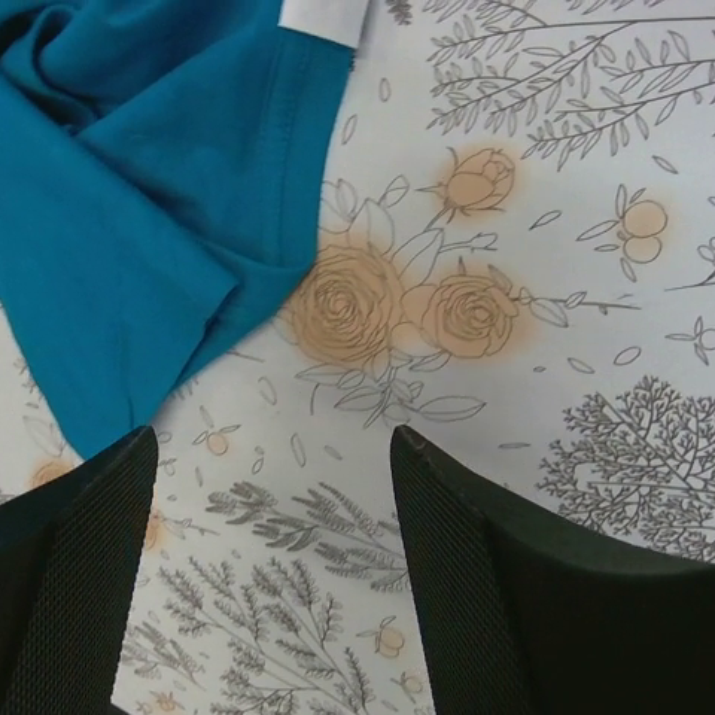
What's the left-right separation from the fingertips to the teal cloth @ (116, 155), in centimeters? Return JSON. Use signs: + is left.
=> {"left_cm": 5}
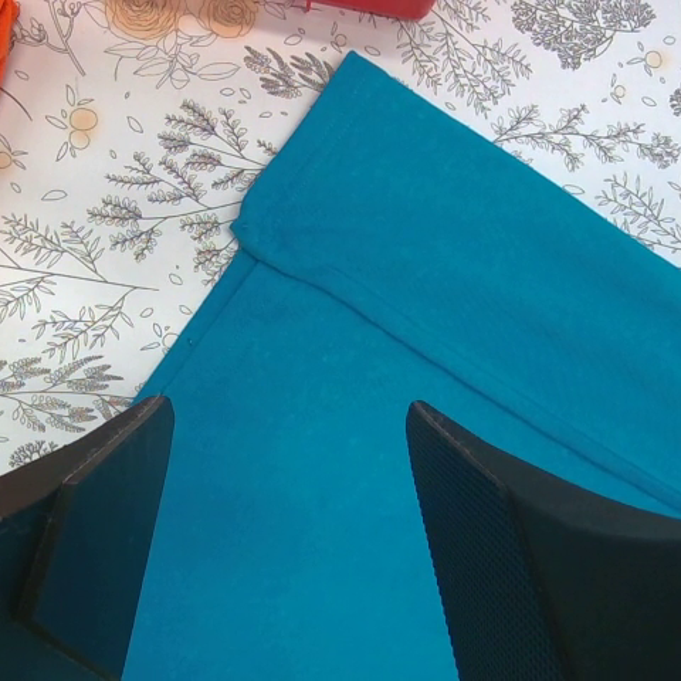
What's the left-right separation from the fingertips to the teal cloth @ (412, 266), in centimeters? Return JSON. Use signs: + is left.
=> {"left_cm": -6}
